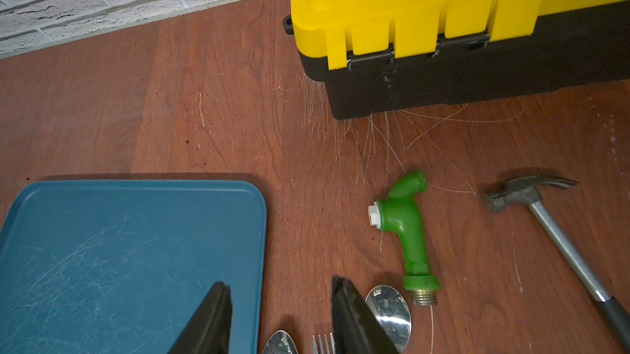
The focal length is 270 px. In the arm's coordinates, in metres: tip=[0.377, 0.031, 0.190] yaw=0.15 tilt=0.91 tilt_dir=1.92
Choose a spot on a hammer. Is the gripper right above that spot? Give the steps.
Hammer: pixel (559, 237)
Spot straight below the gripper: (331, 283)
Gap right in the image ≈ 0.180 m
Gap up in the image ≈ 0.033 m
Image right, in the arm's axes = (cos(yaw), sin(yaw)) = (cos(0.15), sin(0.15)) = (0.989, 0.149)
Image up, in the arm's axes = (-sin(yaw), cos(yaw)) = (-0.149, 0.989)
Move = gap right × image right + gap up × image up = 0.180 × (0.989, 0.149) + 0.033 × (-0.149, 0.989) = (0.173, 0.059) m
New position = tip + move = (0.377, 0.031) + (0.173, 0.059) = (0.550, 0.090) m
Distance to move = √(0.173² + 0.059²) = 0.183 m
Lined up (within 0.02 m)? 0.183 ≥ 0.02, so no
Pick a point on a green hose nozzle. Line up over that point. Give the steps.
Green hose nozzle: pixel (406, 223)
Spot straight below the gripper: (331, 283)
Gap right in the image ≈ 0.069 m
Gap up in the image ≈ 0.045 m
Image right, in the arm's axes = (cos(yaw), sin(yaw)) = (cos(0.15), sin(0.15)) = (0.989, 0.149)
Image up, in the arm's axes = (-sin(yaw), cos(yaw)) = (-0.149, 0.989)
Move = gap right × image right + gap up × image up = 0.069 × (0.989, 0.149) + 0.045 × (-0.149, 0.989) = (0.062, 0.055) m
New position = tip + move = (0.377, 0.031) + (0.062, 0.055) = (0.439, 0.086) m
Distance to move = √(0.062² + 0.055²) = 0.083 m
Lined up before moving (within 0.02 m)? 0.083 ≥ 0.02, so no
